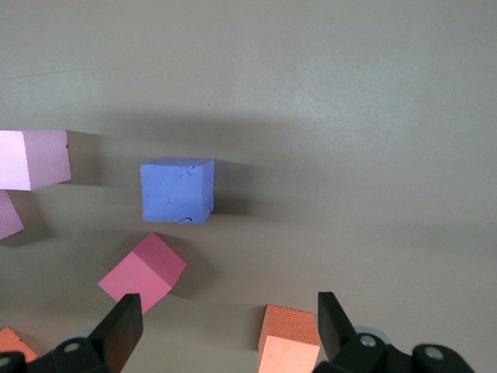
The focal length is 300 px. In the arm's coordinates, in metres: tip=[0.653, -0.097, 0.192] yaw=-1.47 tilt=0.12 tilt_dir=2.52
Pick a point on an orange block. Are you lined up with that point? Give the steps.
Orange block: pixel (289, 342)
Going straight down, the gripper lands at: (252, 203)
Offset right in the picture ≈ 0.043 m
Offset up in the picture ≈ -0.141 m
Picture right, in the arm's axes = (cos(yaw), sin(yaw)) = (cos(-1.47), sin(-1.47)) = (0.101, -0.995)
Picture up, in the arm's axes = (-sin(yaw), cos(yaw)) = (0.995, 0.101)
Move = offset right · picture right + offset up · picture up = 0.043 · (0.101, -0.995) + (-0.141) · (0.995, 0.101) = (-0.136, -0.057) m
New position = tip + move = (0.653, -0.097) + (-0.136, -0.057) = (0.517, -0.154) m
Length of the move = √((-0.136)² + (-0.057)²) = 0.147 m
Lined up (within 0.02 m)? 0.147 ≥ 0.02, so no
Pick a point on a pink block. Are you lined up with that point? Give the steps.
Pink block: pixel (151, 270)
Going straight down, the gripper lands at: (252, 203)
Offset right in the picture ≈ -0.105 m
Offset up in the picture ≈ -0.059 m
Picture right, in the arm's axes = (cos(yaw), sin(yaw)) = (cos(-1.47), sin(-1.47)) = (0.101, -0.995)
Picture up, in the arm's axes = (-sin(yaw), cos(yaw)) = (0.995, 0.101)
Move = offset right · picture right + offset up · picture up = -0.105 · (0.101, -0.995) + (-0.059) · (0.995, 0.101) = (-0.069, 0.099) m
New position = tip + move = (0.653, -0.097) + (-0.069, 0.099) = (0.584, 0.002) m
Length of the move = √((-0.069)² + 0.099²) = 0.121 m
Lined up (within 0.02 m)? 0.121 ≥ 0.02, so no
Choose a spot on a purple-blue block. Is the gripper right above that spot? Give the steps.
Purple-blue block: pixel (176, 184)
Going straight down, the gripper lands at: (252, 203)
Offset right in the picture ≈ -0.071 m
Offset up in the picture ≈ 0.034 m
Picture right, in the arm's axes = (cos(yaw), sin(yaw)) = (cos(-1.47), sin(-1.47)) = (0.101, -0.995)
Picture up, in the arm's axes = (-sin(yaw), cos(yaw)) = (0.995, 0.101)
Move = offset right · picture right + offset up · picture up = -0.071 · (0.101, -0.995) + 0.034 · (0.995, 0.101) = (0.027, 0.074) m
New position = tip + move = (0.653, -0.097) + (0.027, 0.074) = (0.680, -0.023) m
Length of the move = √(0.027² + 0.074²) = 0.079 m
Lined up (within 0.02 m)? 0.079 ≥ 0.02, so no
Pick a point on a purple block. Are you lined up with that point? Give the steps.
Purple block: pixel (11, 224)
Going straight down, the gripper lands at: (252, 203)
Offset right in the picture ≈ -0.295 m
Offset up in the picture ≈ -0.024 m
Picture right, in the arm's axes = (cos(yaw), sin(yaw)) = (cos(-1.47), sin(-1.47)) = (0.101, -0.995)
Picture up, in the arm's axes = (-sin(yaw), cos(yaw)) = (0.995, 0.101)
Move = offset right · picture right + offset up · picture up = -0.295 · (0.101, -0.995) + (-0.024) · (0.995, 0.101) = (-0.054, 0.291) m
New position = tip + move = (0.653, -0.097) + (-0.054, 0.291) = (0.599, 0.194) m
Length of the move = √((-0.054)² + 0.291²) = 0.296 m
Lined up (within 0.02 m)? 0.296 ≥ 0.02, so no
